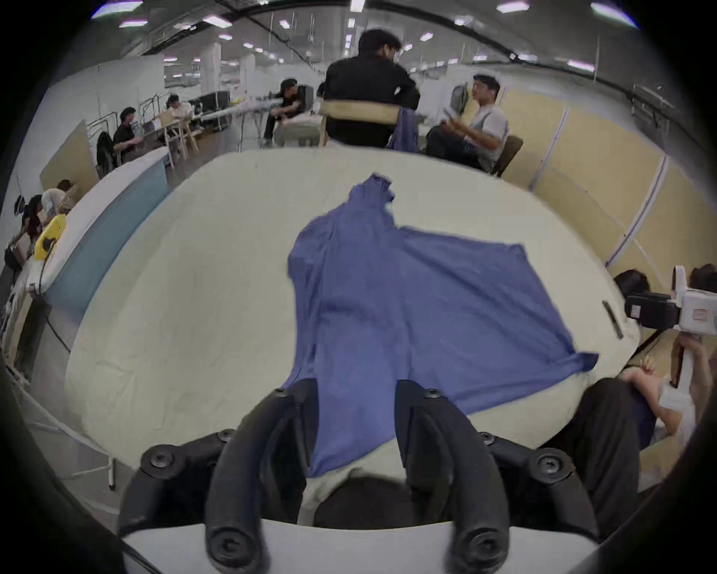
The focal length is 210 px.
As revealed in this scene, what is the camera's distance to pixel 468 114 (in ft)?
3.385

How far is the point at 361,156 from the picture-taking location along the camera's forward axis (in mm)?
786

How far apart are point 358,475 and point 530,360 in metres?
0.321

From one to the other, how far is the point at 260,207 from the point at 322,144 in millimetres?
930

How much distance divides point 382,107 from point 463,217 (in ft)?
2.477

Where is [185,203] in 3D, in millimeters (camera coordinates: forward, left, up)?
(462, 518, 253)

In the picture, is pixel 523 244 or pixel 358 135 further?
pixel 358 135

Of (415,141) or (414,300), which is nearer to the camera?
(414,300)

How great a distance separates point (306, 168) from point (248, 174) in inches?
7.83

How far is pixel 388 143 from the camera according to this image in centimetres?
98.5

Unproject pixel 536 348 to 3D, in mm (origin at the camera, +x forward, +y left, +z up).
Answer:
(286, -320, -110)

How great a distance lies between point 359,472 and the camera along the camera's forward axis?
17.5 cm

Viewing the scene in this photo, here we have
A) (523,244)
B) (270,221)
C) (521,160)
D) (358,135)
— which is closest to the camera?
(270,221)

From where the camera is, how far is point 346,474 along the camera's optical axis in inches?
6.81

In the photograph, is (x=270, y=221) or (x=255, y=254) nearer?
(x=255, y=254)

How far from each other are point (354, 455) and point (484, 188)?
101.8cm

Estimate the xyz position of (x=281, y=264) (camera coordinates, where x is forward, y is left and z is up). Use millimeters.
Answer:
(350, 133, 42)

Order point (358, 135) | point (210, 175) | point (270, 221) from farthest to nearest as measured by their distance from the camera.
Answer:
point (358, 135) > point (210, 175) > point (270, 221)

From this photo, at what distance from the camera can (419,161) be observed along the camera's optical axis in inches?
33.75

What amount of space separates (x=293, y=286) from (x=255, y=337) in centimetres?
10.0

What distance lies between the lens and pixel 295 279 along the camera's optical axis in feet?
1.081

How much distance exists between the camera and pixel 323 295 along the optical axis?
0.995ft

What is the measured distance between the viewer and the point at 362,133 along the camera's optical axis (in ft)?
3.124
